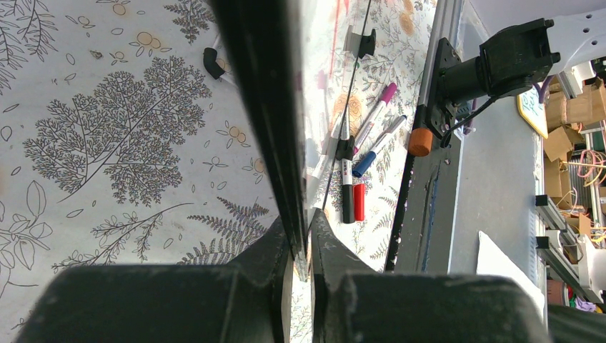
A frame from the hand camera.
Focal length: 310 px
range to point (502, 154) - 26.1 inches.
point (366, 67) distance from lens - 15.7 inches.
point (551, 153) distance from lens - 111.1 inches.
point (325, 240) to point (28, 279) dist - 7.1 inches.
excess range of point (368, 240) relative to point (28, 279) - 7.2 inches.
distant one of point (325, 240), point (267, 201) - Point (267, 201).
